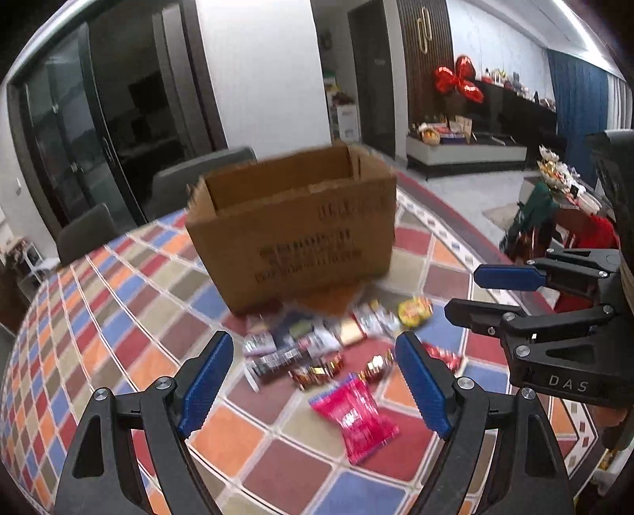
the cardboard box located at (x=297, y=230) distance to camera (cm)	25.2
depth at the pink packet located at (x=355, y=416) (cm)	18.9
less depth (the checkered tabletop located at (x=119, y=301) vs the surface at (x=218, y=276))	surface at (x=218, y=276)
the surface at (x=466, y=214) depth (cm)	164.5
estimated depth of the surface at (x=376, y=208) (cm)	25.6
